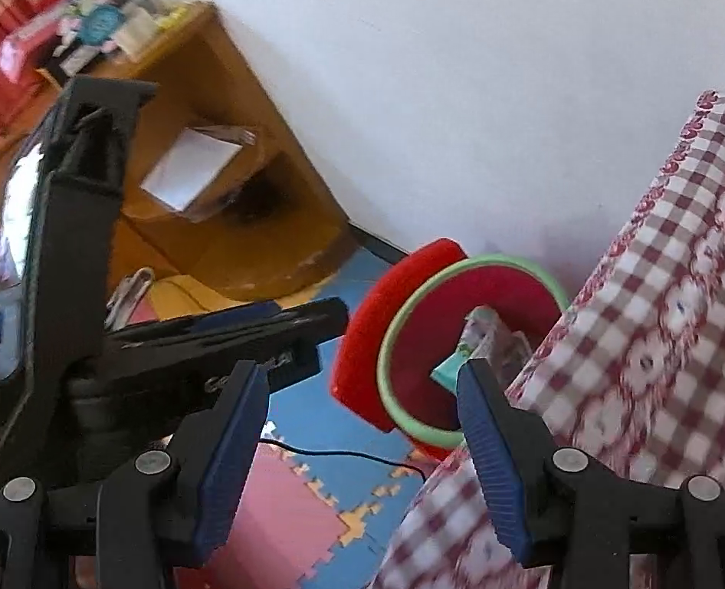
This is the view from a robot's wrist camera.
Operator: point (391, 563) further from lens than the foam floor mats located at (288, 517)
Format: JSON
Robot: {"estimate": false}
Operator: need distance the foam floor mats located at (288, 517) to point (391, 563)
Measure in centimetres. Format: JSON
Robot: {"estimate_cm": 88.5}
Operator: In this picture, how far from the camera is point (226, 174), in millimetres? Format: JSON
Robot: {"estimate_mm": 1034}
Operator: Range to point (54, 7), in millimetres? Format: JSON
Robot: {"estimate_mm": 931}
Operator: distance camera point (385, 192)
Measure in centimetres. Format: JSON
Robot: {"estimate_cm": 87.9}
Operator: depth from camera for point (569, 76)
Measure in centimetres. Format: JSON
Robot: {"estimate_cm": 36.9}
